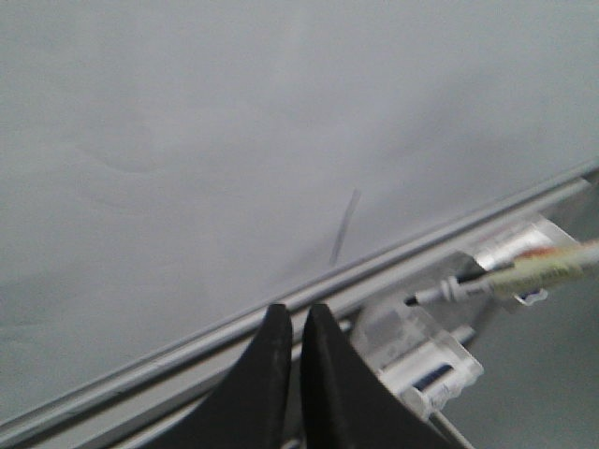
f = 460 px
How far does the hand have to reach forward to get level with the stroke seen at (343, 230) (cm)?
The axial distance from the jaws to the stroke seen at (343, 230) is 20.6 cm.
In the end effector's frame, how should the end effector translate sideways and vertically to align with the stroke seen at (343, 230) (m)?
The alignment correction needed for the stroke seen at (343, 230) in the tool frame is 0.035 m right and 0.061 m down.
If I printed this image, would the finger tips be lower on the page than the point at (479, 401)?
No.
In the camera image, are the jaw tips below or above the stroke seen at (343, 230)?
In the camera image, the jaw tips are below the stroke seen at (343, 230).
